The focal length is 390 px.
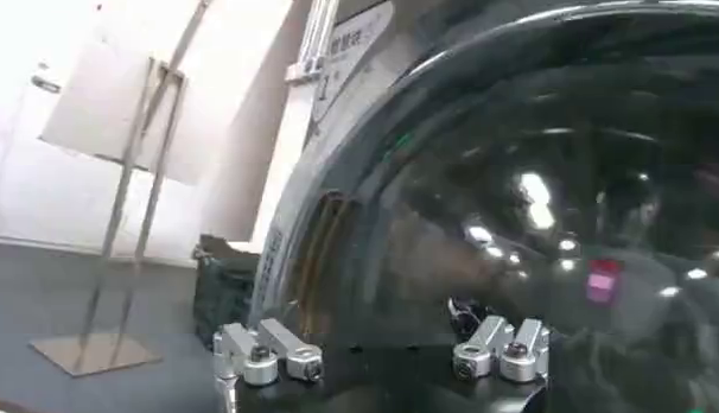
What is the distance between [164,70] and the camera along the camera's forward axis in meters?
1.388

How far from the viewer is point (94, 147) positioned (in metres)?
1.310

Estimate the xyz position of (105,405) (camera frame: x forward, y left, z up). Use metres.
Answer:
(1.064, 0.708, -0.551)

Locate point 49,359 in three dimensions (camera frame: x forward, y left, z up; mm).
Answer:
(1233, 996, -488)

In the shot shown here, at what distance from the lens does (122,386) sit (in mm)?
1190

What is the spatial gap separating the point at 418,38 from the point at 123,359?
1534mm

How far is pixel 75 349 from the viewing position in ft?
4.392

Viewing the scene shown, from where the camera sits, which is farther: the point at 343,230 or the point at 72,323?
the point at 72,323

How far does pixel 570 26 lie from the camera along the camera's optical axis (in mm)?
240

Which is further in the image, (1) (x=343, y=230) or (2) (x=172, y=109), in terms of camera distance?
(2) (x=172, y=109)

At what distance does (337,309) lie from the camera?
419mm

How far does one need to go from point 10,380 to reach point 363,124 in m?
1.328

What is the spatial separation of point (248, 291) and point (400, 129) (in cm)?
151.8

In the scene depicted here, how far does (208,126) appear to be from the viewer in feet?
5.059

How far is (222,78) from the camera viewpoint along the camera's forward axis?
5.021 ft

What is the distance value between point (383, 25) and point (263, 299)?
31.3 cm

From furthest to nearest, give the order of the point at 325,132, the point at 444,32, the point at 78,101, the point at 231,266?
1. the point at 231,266
2. the point at 78,101
3. the point at 325,132
4. the point at 444,32

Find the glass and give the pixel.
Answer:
(543, 170)
